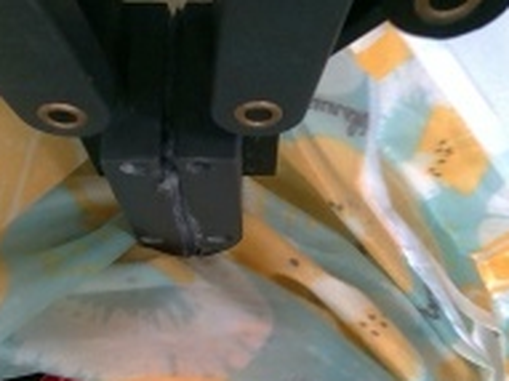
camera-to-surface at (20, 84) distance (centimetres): 6.5
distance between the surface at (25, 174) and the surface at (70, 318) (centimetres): 2.4
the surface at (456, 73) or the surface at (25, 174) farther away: surface at (456, 73)
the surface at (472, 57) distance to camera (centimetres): 16.4
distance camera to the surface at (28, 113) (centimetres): 7.0
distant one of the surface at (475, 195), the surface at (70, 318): surface at (475, 195)
